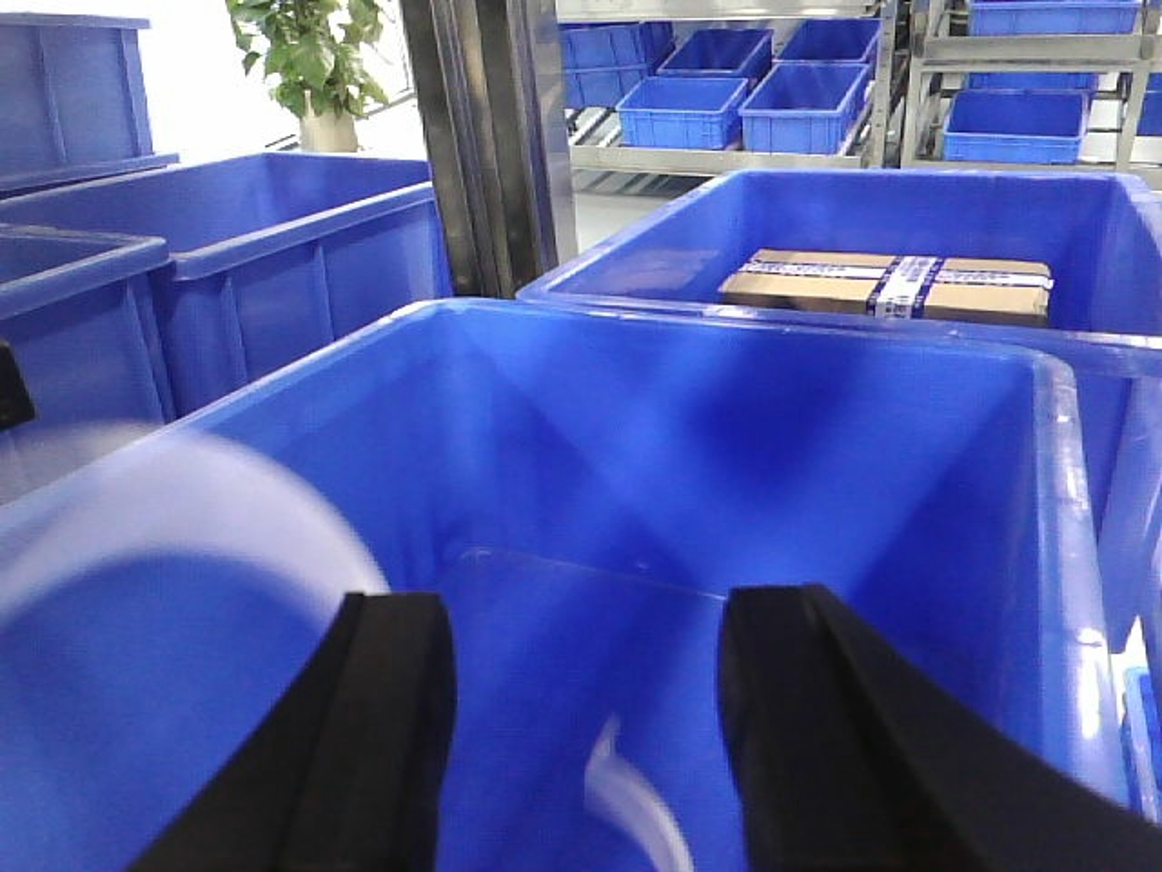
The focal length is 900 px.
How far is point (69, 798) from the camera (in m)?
0.317
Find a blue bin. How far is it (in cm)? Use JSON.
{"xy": [727, 438], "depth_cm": 45.9}
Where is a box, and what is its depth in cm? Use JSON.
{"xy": [890, 284], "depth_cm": 76.7}
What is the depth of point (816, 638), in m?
0.101
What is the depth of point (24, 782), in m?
0.300
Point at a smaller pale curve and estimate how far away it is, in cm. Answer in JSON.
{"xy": [627, 807], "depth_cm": 38.2}
